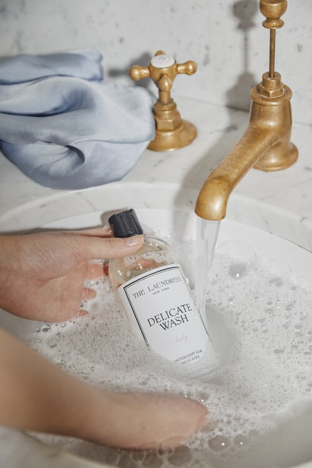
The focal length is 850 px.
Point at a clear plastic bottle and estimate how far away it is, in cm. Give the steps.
Pixel: (161, 301)
Edges: (113, 214), (199, 375)
Apparent size = √((199 - 113)² + (375 - 214)²) = 183 px
True size ≈ 15.7 cm
Distance from the camera = focal length · true size / apparent size = 850 · 15.7 / 183 = 72.9 cm
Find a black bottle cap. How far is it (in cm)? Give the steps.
Pixel: (125, 224)
Edges: (108, 221), (141, 227)
Apparent size = √((141 - 108)² + (227 - 221)²) = 34 px
True size ≈ 2.9 cm
Distance from the camera = focal length · true size / apparent size = 850 · 2.9 / 34 = 72.5 cm
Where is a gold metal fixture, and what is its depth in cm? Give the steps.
Pixel: (165, 103)
Edges: (159, 50), (174, 149)
Apparent size = √((174 - 159)² + (149 - 50)²) = 100 px
True size ≈ 10.0 cm
Distance from the camera = focal length · true size / apparent size = 850 · 10.0 / 100 = 85.0 cm
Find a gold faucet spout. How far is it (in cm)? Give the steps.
Pixel: (253, 147)
Edges: (206, 218), (290, 90)
Apparent size = √((290 - 206)² + (218 - 90)²) = 153 px
True size ≈ 13.9 cm
Distance from the camera = focal length · true size / apparent size = 850 · 13.9 / 153 = 77.2 cm
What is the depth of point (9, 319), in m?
0.82
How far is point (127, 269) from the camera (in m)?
0.79
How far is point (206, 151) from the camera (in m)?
0.87
